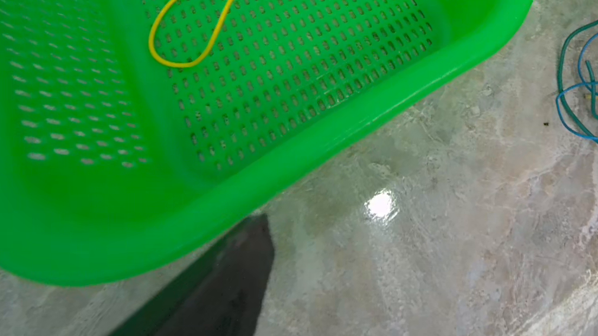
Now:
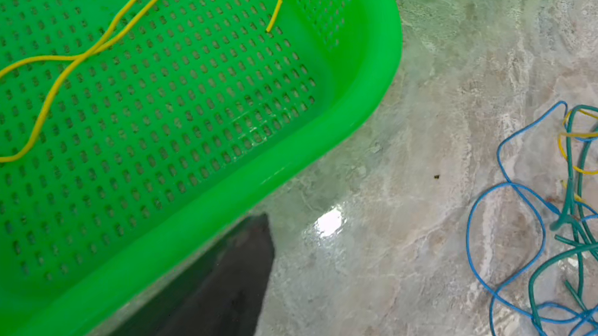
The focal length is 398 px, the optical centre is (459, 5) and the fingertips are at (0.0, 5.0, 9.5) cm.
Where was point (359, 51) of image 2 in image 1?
out of view
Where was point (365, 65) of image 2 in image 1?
out of view
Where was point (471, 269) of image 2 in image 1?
[582, 213]
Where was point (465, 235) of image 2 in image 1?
[575, 181]
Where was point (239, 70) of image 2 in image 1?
[366, 10]
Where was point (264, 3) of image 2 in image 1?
out of view
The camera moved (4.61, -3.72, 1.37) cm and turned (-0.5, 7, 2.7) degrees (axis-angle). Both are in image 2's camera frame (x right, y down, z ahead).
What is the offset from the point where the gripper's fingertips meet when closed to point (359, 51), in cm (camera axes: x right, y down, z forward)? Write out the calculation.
Match in image 1: out of view, so can't triangulate
Depth ≈ 23.7 cm
Right of the camera = (x - centre x) * depth / focal length = (359 - 459) * 23.7 / 398 = -6.0 cm
Down from the camera = (y - centre y) * depth / focal length = (51 - 5) * 23.7 / 398 = 2.7 cm
Offset = (right, down, depth) - fingertips = (-6.0, 2.7, 23.7) - (0.0, 5.0, 9.5) = (-6.0, -2.3, 14.2) cm
If I closed now, would that point be between the fingertips? no
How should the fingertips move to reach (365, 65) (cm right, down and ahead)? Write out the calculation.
Match in image 1: out of view, so can't triangulate
Depth ≈ 20.7 cm
Right of the camera ≈ -4.9 cm
Down from the camera ≈ 2.9 cm
Offset = (right, down, depth) - fingertips = (-4.9, 2.9, 20.7) - (0.0, 5.0, 9.5) = (-4.9, -2.1, 11.2) cm
If I closed now, would that point be between the fingertips? no
